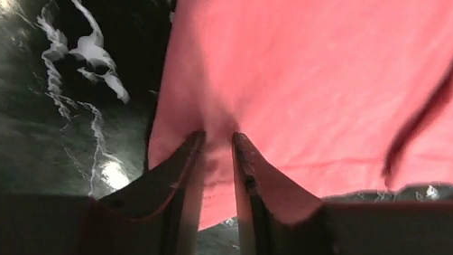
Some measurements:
[INFO] range to the cloth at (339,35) (millimeters): 145
[INFO] the cloth left/right from fingers (millimeters; positive means right): +51
